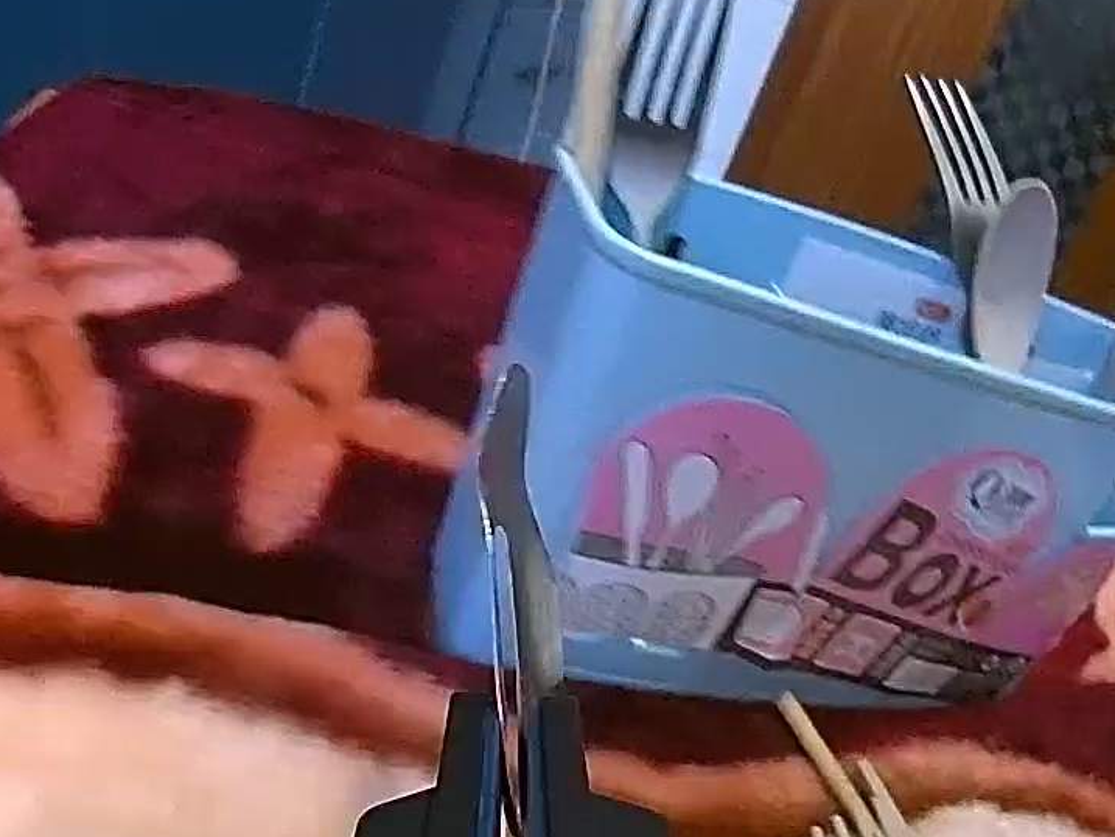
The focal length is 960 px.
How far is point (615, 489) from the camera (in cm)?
19.3
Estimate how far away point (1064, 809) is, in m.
0.234
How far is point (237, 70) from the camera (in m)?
0.805
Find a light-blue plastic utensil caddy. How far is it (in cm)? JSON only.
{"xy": [779, 492], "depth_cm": 19.4}
